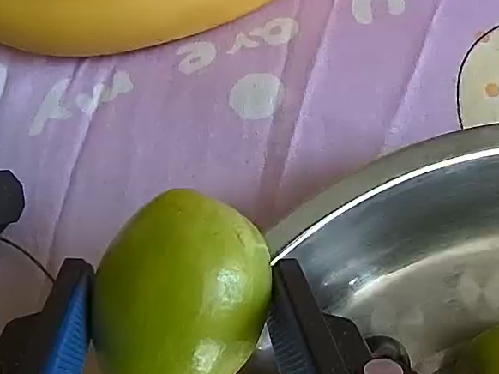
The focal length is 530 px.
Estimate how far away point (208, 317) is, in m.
0.099
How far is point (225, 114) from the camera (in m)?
0.184
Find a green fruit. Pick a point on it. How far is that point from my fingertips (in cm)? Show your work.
Where the fingertips would meet: at (178, 278), depth ≈ 12.9 cm
Green fruit: at (181, 286), depth ≈ 10.1 cm
Ahead = object depth − fingertip depth = 10.1 − 12.9 = -2.8 cm
Right of the fingertips ≈ 0.0 cm
Down from the fingertips ≈ -0.7 cm
Total distance = √(ahead² + right² + down²) = √((-2.8)² + 0.0² + (-0.7)²) = 2.9 cm
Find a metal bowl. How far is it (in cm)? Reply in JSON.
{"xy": [457, 235], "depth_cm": 14.6}
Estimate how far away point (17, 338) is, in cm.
9.1
